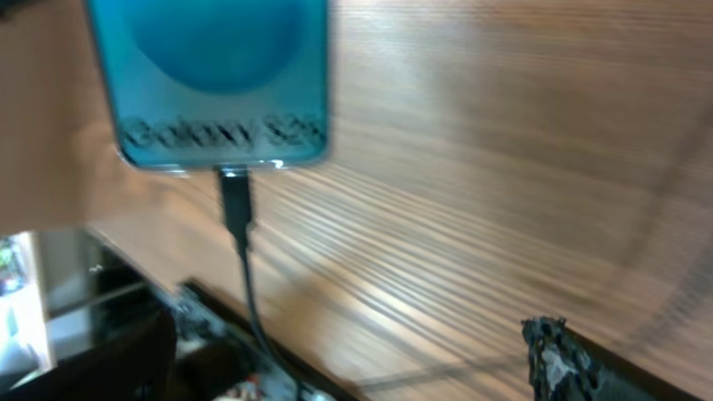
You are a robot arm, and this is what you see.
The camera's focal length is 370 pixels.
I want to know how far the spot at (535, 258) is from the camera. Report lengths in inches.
9.7 in
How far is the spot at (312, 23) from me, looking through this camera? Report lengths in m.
0.108 m
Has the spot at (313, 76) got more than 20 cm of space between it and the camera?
no
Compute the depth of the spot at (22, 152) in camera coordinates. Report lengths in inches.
24.4 in
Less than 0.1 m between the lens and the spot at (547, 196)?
no
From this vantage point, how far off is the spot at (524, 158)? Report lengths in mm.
237 mm
